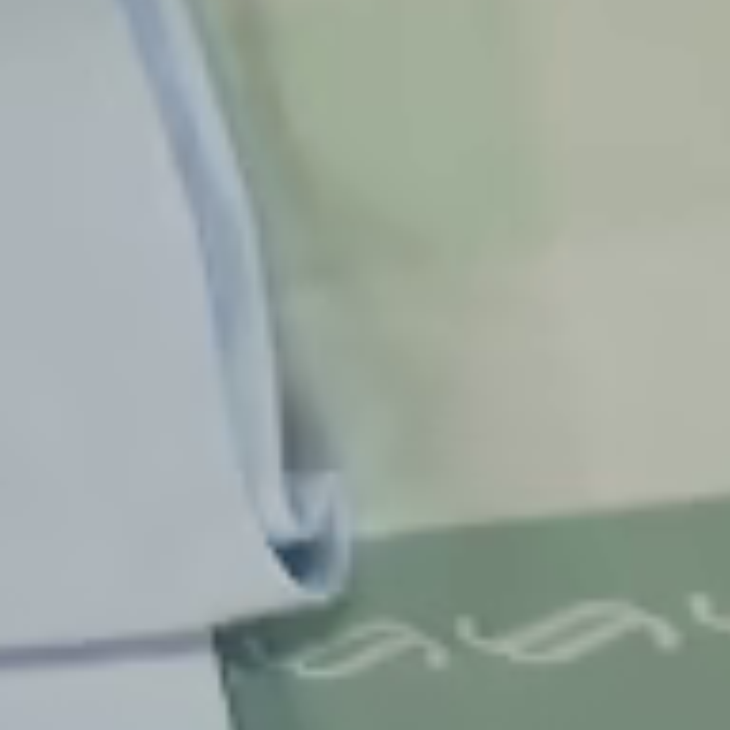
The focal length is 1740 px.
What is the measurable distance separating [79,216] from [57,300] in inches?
0.58

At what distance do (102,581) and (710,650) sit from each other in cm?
10.0

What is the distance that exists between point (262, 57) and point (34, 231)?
1.84 inches

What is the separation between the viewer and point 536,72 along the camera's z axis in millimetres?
247

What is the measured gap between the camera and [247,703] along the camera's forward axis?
0.29 meters

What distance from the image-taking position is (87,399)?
0.28 m

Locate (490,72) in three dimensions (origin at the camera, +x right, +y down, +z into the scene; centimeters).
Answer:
(1.7, -4.0, 24.9)

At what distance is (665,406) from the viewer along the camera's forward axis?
258 millimetres

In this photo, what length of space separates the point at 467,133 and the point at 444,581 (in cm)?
7.1

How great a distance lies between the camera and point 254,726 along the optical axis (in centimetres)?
29.4

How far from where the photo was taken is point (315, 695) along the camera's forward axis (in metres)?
0.29

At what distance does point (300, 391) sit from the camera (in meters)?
0.27

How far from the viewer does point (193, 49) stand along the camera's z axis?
0.26 m

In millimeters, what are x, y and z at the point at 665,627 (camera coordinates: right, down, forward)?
(46, 40, 268)

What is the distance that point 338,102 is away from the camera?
0.26 m

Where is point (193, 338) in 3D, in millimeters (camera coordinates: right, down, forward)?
(-27, -4, 273)

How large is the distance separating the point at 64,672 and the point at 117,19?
0.372 ft
